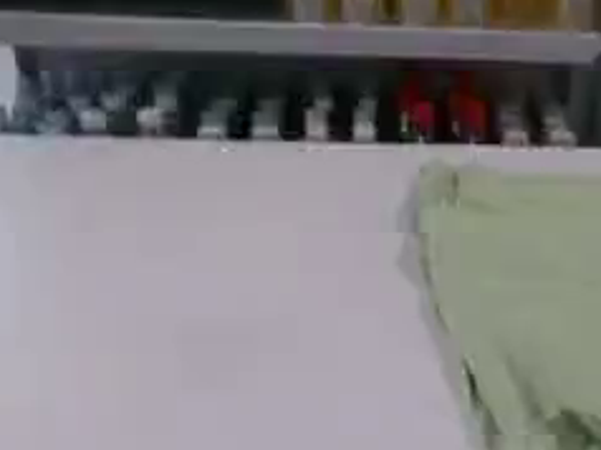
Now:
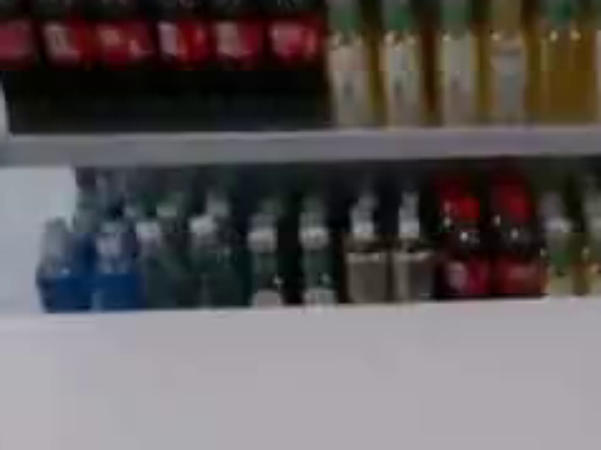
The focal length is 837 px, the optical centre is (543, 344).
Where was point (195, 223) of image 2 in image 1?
[143, 115]
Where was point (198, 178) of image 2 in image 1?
[147, 75]
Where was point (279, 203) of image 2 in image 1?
[230, 101]
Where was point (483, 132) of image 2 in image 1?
[443, 33]
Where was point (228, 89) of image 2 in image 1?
out of view
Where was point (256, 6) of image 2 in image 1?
out of view
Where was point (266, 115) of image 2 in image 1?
[217, 2]
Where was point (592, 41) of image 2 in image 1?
out of view
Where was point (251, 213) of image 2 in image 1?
[201, 110]
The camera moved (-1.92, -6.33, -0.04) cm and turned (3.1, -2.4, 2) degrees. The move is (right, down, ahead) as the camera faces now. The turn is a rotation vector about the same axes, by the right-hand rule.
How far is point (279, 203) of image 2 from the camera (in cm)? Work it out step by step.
Match in image 1: (230, 101)
Lens distortion: small
With the camera's turn undone = (230, 101) rotated by (-3.1, 2.4, -2) degrees = (266, 163)
Parallax in y = 163 - 203 = -40 px
Pixels from centre = 163 - 344 = -181 px
Depth = (focal length * move down - pixels from centre * move ahead) / parallax = (837 * (-6.33) - (-181) * (-0.04)) / (-40) = (-5298.21 - 7.24) / (-40) = -5305.45 / (-40) = 132.6 cm
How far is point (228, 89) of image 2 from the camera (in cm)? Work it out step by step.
Match in image 1: out of view, so can't triangulate
Depth ~ 114.0 cm
